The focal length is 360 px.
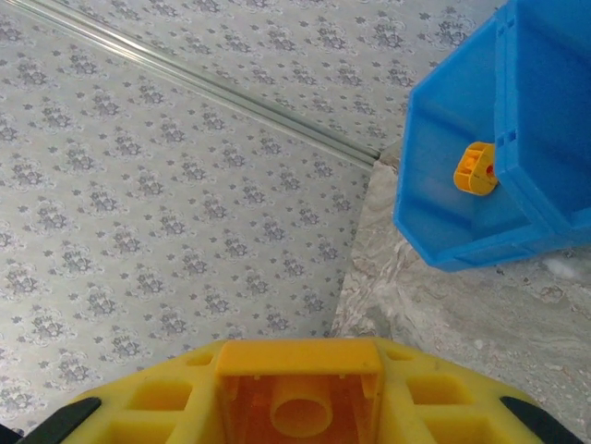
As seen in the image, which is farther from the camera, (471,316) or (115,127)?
(115,127)

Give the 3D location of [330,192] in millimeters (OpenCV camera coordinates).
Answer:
(76, -67, 820)

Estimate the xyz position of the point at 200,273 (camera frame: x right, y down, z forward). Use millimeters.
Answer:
(-186, 99, 699)

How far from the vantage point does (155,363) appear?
648 mm

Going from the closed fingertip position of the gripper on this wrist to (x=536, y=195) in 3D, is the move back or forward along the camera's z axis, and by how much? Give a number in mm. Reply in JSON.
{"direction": "forward", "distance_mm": 192}

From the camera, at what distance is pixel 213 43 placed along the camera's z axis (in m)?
0.64

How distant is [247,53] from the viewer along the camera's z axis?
25.22 inches

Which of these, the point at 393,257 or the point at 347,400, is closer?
the point at 347,400

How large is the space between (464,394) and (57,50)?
2.770 feet

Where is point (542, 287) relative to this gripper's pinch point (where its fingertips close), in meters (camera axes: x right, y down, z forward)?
(0.236, 0.027, 0.251)

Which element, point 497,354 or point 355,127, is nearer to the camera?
point 497,354

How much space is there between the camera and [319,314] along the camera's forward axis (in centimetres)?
77.0

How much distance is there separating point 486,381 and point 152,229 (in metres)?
0.69

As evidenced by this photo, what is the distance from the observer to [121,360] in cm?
62.9

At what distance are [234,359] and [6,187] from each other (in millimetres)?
723

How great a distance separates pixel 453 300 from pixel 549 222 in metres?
0.18

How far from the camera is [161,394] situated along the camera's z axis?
2.81 inches

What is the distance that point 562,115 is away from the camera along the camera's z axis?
1.064ft

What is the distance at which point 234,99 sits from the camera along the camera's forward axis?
0.75 m

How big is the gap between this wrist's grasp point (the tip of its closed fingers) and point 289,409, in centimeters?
1.3

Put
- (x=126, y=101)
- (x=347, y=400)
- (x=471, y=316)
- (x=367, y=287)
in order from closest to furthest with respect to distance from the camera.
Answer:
(x=347, y=400), (x=471, y=316), (x=367, y=287), (x=126, y=101)

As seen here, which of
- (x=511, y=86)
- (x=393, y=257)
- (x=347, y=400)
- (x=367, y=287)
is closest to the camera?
(x=347, y=400)

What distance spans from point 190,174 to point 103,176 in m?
0.16

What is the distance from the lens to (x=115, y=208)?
662mm

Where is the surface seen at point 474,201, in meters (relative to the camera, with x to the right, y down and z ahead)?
(0.229, -0.027, 0.464)

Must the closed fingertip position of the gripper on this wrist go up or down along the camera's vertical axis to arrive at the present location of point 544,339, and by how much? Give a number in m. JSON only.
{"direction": "down", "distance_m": 0.072}

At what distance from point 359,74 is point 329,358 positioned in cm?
61.0
